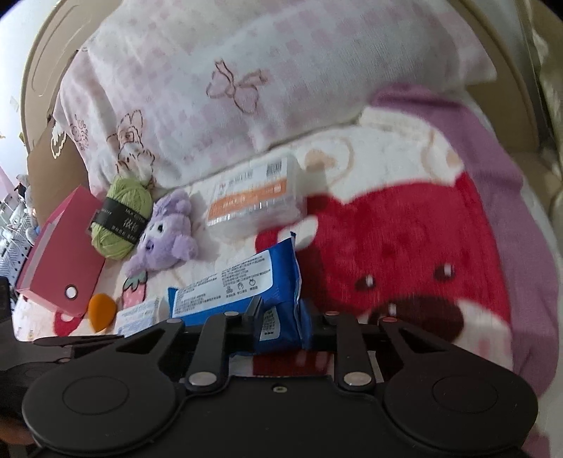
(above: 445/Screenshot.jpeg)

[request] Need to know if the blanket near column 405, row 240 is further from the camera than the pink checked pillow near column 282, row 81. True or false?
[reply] false
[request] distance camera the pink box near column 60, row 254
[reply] 309 millimeters
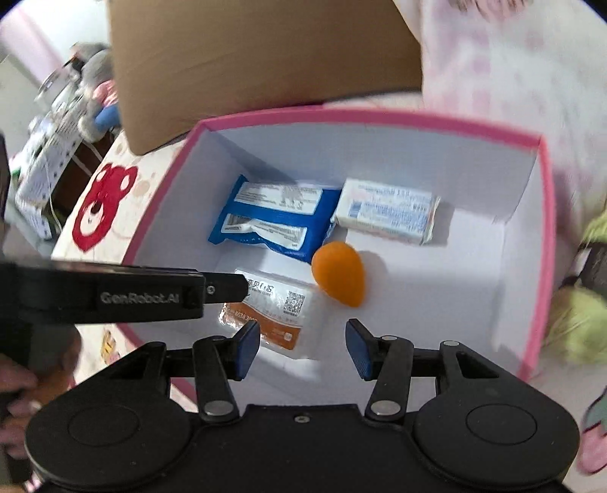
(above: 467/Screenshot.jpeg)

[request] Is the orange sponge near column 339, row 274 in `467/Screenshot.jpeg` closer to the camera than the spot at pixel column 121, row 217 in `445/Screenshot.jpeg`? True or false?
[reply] true
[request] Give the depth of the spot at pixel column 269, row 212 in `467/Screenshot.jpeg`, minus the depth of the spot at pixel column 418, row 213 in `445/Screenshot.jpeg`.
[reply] 119 millimeters
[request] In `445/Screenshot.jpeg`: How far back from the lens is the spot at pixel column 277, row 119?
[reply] 256 millimeters
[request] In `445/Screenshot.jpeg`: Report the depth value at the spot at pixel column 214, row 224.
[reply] 231 millimeters
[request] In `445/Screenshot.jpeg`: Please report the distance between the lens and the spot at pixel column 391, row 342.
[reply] 74 millimeters
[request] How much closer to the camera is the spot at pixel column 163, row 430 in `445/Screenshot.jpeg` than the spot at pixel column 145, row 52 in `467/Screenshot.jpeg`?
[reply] 278 millimeters
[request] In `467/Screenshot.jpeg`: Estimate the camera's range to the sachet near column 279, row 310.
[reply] 222 millimeters
